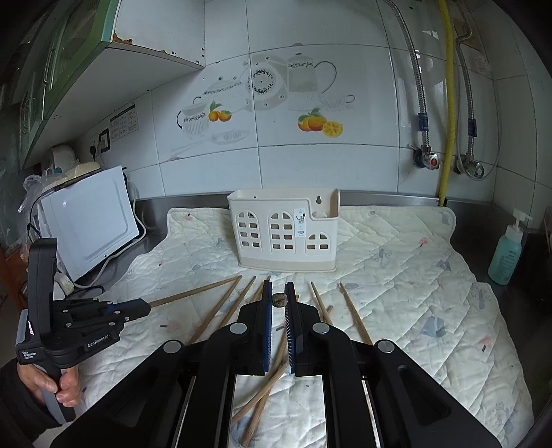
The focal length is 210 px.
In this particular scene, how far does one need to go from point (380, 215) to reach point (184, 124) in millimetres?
556

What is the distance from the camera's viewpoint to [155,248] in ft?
1.720

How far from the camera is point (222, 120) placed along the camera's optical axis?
46.5cm

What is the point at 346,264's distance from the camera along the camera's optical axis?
1.307ft

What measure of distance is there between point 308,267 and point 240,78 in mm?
462

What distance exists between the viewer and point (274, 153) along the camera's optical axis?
0.476m

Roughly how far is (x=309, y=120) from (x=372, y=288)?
36.9 cm

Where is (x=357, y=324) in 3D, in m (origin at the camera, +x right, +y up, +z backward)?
(0.114, -0.125, -0.261)

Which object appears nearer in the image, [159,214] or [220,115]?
[220,115]

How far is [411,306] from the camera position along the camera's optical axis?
10.55 inches

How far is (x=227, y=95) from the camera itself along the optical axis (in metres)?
0.432

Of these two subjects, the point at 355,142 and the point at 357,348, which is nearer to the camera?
the point at 357,348

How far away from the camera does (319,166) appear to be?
464 mm

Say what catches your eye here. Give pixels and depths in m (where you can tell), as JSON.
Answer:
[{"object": "white appliance", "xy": [92, 220], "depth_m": 0.429}, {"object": "cream holder", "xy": [286, 234], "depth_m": 0.364}, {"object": "teal soap bottle", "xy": [507, 251]}]

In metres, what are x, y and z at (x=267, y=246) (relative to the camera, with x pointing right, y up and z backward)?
(-0.014, -0.021, -0.384)

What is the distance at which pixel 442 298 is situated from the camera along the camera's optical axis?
263mm

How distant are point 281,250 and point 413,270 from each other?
266mm

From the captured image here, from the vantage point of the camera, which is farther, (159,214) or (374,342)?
(159,214)
